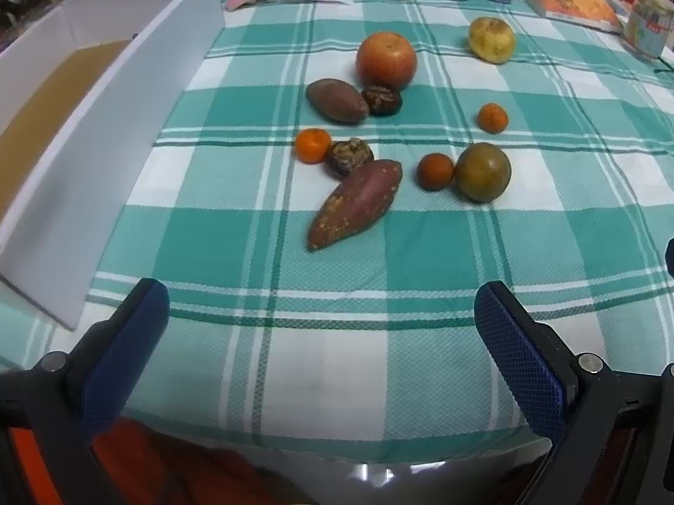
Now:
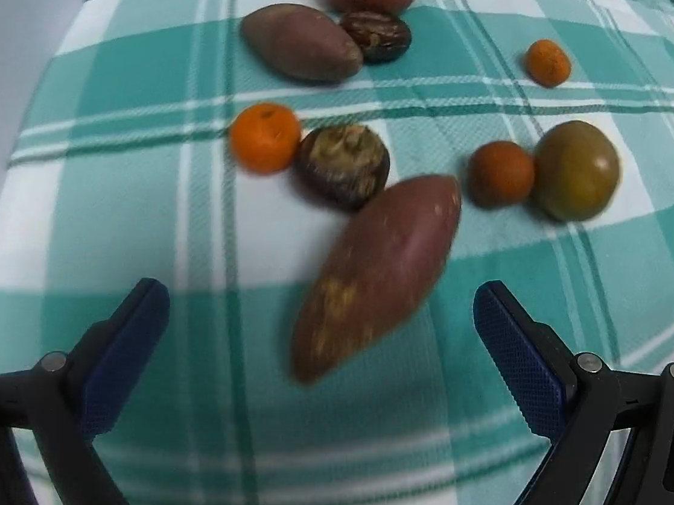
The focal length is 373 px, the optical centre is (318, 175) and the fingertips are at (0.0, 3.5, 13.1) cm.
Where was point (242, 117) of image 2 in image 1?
[301, 133]
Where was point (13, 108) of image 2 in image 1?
[158, 115]
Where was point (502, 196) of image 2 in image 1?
[432, 181]
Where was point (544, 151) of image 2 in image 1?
[460, 159]
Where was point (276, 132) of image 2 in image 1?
[317, 140]
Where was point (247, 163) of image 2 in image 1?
[302, 157]
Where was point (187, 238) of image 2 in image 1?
[265, 187]
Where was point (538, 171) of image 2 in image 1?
[455, 168]
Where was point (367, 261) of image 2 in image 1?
[348, 187]
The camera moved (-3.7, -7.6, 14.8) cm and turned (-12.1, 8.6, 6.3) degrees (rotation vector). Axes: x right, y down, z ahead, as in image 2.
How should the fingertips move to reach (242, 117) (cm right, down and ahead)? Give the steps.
In image 1: (301, 133)
Lens distortion: small
With the camera's turn undone = (301, 133) rotated by (12.1, -8.6, -6.3) degrees = (232, 54)
Parallax in y = 54 - 117 = -63 px
Pixels from centre = 54 - 175 = -121 px
Depth = (focal length · move down - pixels from centre · move ahead) / parallax = (373 · (-7.6) - (-121) · 14.8) / (-63) = (-2834.8 - (-1790.8)) / (-63) = -1044 / (-63) = 16.6 cm
Right of the camera = (x - centre x) · depth / focal length = (242 - 318) · 16.6 / 373 = -3.4 cm
Down from the camera = (y - centre y) · depth / focal length = (117 - 175) · 16.6 / 373 = -2.6 cm
From the fingertips = (right, down, depth) - fingertips = (-3.4, -2.6, 16.6) - (0.0, 3.5, 13.1) = (-3.4, -6.1, 3.5) cm
If I closed now, would that point be between the fingertips? no
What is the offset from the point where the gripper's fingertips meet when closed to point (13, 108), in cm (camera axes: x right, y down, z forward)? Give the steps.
In image 1: (158, 115)
Lens distortion: too large to triangulate
Estimated depth ≈ 17.8 cm
Right of the camera ≈ -19.7 cm
Down from the camera ≈ -4.4 cm
From the fingertips = (right, down, depth) - fingertips = (-19.7, -4.4, 17.8) - (0.0, 3.5, 13.1) = (-19.7, -7.9, 4.7) cm
If I closed now, would that point be between the fingertips? no
